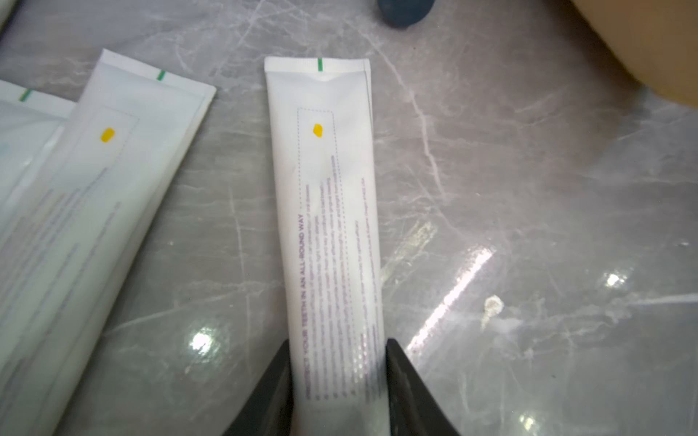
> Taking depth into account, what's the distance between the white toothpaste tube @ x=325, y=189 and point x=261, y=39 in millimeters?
81 mm.
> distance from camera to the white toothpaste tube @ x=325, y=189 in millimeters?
97 mm.
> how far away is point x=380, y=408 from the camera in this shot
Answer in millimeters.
82 mm.
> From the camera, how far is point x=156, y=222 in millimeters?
102 mm.
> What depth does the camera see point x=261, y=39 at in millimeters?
119 mm.
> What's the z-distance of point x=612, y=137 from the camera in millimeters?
124 mm.
